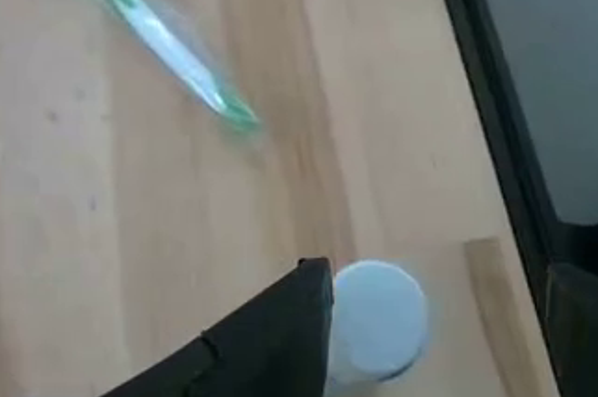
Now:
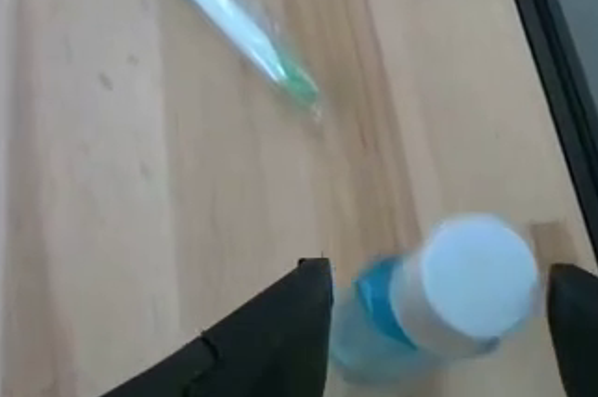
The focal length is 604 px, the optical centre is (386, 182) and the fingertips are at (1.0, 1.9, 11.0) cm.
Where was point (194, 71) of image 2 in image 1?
[140, 105]
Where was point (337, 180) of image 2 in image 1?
[276, 204]
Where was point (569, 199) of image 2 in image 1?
[501, 218]
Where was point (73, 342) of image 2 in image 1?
[22, 354]
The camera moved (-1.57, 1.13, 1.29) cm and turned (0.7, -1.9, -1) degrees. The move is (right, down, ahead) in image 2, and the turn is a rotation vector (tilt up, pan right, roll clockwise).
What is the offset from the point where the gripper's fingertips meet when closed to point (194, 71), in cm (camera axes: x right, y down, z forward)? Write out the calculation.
Same point in image 1: (140, 105)
Lens distortion: small
Corrected for the turn = (140, 105) rotated by (-0.7, 1.9, 1) degrees = (165, 109)
Parallax in y = 109 - 71 = 38 px
Pixels from centre = 109 - 182 = -73 px
Depth = (focal length × move down - pixels from centre × move ahead) / parallax = (604 × 1.13 - (-73) × 1.29) / 38 = (682.52 - (-94.17)) / 38 = 776.69 / 38 = 20.4 cm
Right of the camera = (x - centre x) × depth / focal length = (194 - 386) × 20.4 / 604 = -6.5 cm
Down from the camera = (y - centre y) × depth / focal length = (71 - 182) × 20.4 / 604 = -3.7 cm
Offset = (right, down, depth) - fingertips = (-6.5, -3.7, 20.4) - (1.0, 1.9, 11.0) = (-7.5, -5.6, 9.4) cm
Would closing now pinch that exact spot? no
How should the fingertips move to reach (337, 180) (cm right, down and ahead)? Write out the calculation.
Same point in image 1: (276, 204)
Lens distortion: small
Corrected for the turn = (276, 204) rotated by (-0.7, 1.9, 1) degrees = (296, 210)
Parallax in x = 296 - 337 = -41 px
Pixels from centre = 296 - 386 = -90 px
Depth = (focal length × move right - pixels from centre × move ahead) / parallax = (604 × (-1.57) - (-90) × 1.29) / (-41) = (-948.28 - (-116.1)) / (-41) = -832.18 / (-41) = 20.3 cm
Right of the camera = (x - centre x) × depth / focal length = (337 - 386) × 20.3 / 604 = -1.6 cm
Down from the camera = (y - centre y) × depth / focal length = (180 - 182) × 20.3 / 604 = -0.1 cm
Offset = (right, down, depth) - fingertips = (-1.6, -0.1, 20.3) - (1.0, 1.9, 11.0) = (-2.6, -2.0, 9.3) cm
Would closing now pinch that exact spot? no
